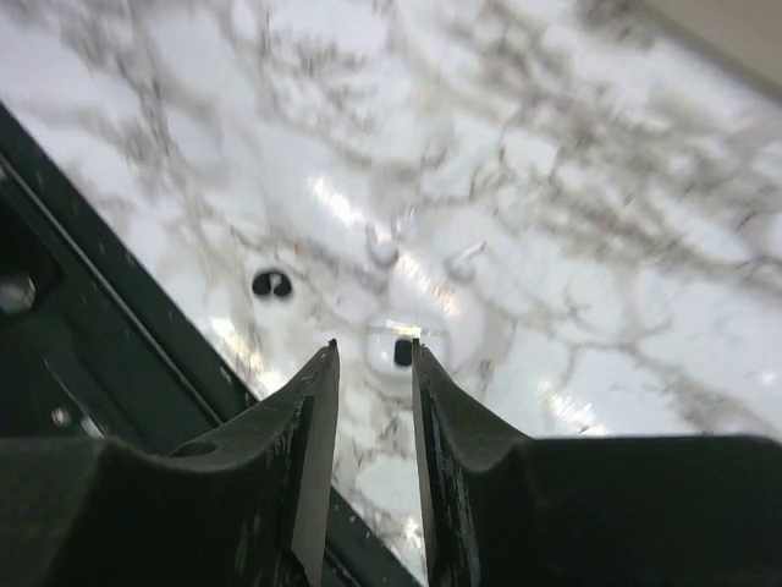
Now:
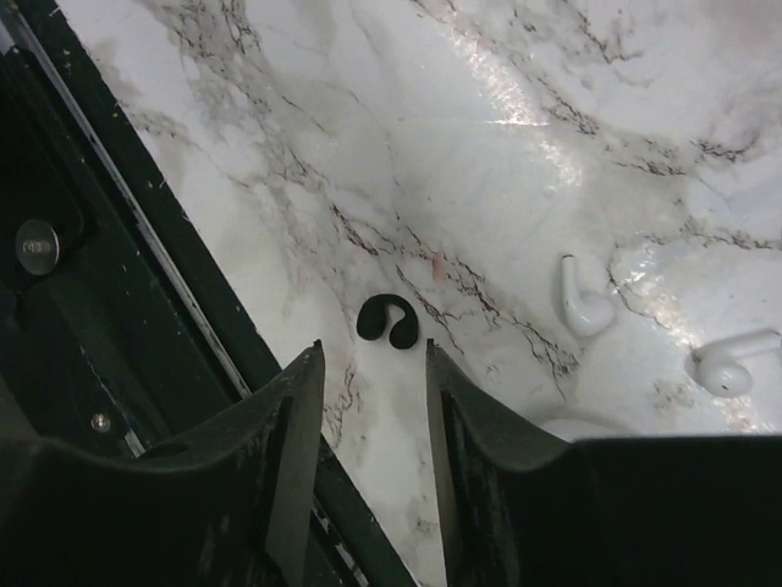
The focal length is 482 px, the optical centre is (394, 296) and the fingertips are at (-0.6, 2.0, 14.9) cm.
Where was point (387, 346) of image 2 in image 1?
[273, 301]
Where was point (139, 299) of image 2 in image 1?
[96, 320]
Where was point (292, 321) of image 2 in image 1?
[210, 304]
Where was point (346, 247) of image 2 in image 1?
[241, 248]
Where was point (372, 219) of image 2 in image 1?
[256, 230]
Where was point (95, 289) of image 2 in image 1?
[61, 319]
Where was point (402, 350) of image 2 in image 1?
[282, 299]
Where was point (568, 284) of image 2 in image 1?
[372, 242]
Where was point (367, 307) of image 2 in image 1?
[257, 280]
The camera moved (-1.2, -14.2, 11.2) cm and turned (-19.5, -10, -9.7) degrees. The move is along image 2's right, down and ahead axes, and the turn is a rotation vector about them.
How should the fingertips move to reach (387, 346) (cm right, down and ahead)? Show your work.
In image 1: (273, 301)
Lens distortion: small
Corrected for the turn = (273, 301) rotated by (19.5, 10, 9.7) degrees = (370, 119)
Shift in y = 119 - 346 = -227 px
Pixels from centre = 119 - 296 = -177 px
Depth = (focal length · move down - pixels from centre · move ahead) / shift = (482 · (-14.2) - (-177) · 11.2) / (-227) = (-6844.4 - (-1982.4)) / (-227) = -4862 / (-227) = 21.4 cm
Right of the camera = (x - centre x) · depth / focal length = (387 - 394) · 21.4 / 482 = -0.3 cm
Down from the camera = (y - centre y) · depth / focal length = (346 - 296) · 21.4 / 482 = 2.2 cm
Offset = (right, down, depth) - fingertips = (-0.3, 2.2, 21.4) - (-0.6, 2.0, 14.9) = (0.3, 0.2, 6.5) cm
Between the fingers? no
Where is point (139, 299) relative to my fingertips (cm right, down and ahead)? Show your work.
In image 1: (96, 320)
Lens distortion: small
Corrected for the turn = (96, 320) rotated by (19.5, 10, 9.7) degrees = (203, 114)
Shift in y = 114 - 299 = -185 px
Pixels from centre = 114 - 296 = -182 px
Depth = (focal length · move down - pixels from centre · move ahead) / shift = (482 · (-14.2) - (-182) · 11.2) / (-185) = (-6844.4 - (-2038.4)) / (-185) = -4806 / (-185) = 26.0 cm
Right of the camera = (x - centre x) · depth / focal length = (139 - 394) · 26.0 / 482 = -13.8 cm
Down from the camera = (y - centre y) · depth / focal length = (299 - 296) · 26.0 / 482 = 0.2 cm
Offset = (right, down, depth) - fingertips = (-13.8, 0.2, 26.0) - (-0.6, 2.0, 14.9) = (-13.2, -1.8, 11.1) cm
Between the fingers? no
